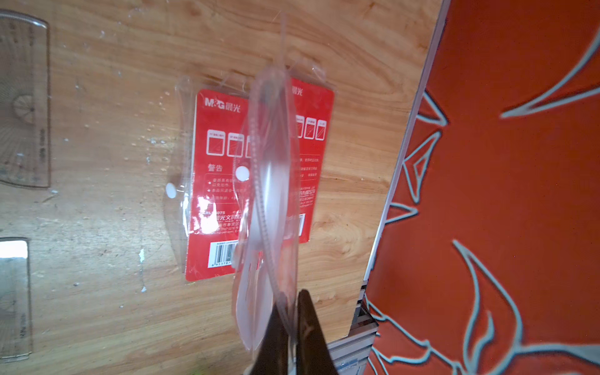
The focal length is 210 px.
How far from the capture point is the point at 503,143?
0.244 meters

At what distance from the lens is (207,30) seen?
16.1 centimetres

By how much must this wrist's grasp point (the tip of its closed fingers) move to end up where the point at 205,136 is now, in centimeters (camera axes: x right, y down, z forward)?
(-7.0, -8.5, 7.1)

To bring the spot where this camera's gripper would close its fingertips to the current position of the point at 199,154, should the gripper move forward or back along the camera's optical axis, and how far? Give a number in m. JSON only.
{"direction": "forward", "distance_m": 0.072}

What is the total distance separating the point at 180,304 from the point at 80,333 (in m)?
0.077

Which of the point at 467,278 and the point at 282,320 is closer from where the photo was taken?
the point at 282,320

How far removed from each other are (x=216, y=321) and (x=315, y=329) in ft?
0.711

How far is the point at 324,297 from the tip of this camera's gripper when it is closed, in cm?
24.0

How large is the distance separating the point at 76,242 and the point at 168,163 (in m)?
0.088

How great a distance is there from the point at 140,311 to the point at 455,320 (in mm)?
374

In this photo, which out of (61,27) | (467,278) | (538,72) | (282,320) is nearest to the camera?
(282,320)

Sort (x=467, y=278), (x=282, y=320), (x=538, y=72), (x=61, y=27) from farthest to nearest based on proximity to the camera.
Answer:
(x=467, y=278)
(x=538, y=72)
(x=61, y=27)
(x=282, y=320)

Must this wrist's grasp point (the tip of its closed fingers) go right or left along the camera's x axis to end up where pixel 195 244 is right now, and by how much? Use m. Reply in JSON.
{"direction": "left", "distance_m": 0.091}

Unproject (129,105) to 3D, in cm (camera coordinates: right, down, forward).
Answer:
(-12.0, -5.3, 15.4)

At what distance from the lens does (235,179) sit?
0.189m

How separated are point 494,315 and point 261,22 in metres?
0.382

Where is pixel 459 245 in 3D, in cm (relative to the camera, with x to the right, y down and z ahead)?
(22.1, 7.8, 27.9)

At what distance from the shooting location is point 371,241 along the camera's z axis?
31.9 centimetres

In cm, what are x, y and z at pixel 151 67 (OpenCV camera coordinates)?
(-10.3, -7.8, 15.3)

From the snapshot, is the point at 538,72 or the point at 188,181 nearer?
the point at 188,181

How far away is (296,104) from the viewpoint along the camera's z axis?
193 mm

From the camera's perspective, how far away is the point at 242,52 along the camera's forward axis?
17.5cm

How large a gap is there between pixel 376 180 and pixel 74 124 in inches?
11.87

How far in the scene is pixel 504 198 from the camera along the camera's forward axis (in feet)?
0.792

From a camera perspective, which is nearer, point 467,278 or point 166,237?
point 166,237

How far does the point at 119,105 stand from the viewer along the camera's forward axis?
0.151 meters

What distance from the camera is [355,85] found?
231 millimetres
